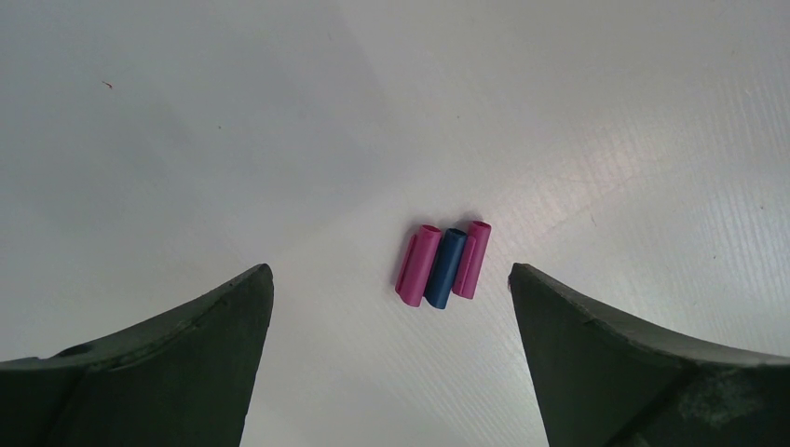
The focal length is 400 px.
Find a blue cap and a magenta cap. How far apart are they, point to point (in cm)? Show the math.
Blue cap: at (451, 246), depth ≈ 20.0 cm
Magenta cap: at (423, 242), depth ≈ 19.8 cm
Gap in the image plane ≈ 1.4 cm
Depth gap = 20.0 − 19.8 = 0.2 cm
Straight-line distance = √(gap in the image plane² + depth gap²) = √(1.4² + 0.2²) = 1.4 cm
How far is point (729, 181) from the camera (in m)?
0.223
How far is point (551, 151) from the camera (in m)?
0.201
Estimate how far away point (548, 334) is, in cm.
11.4
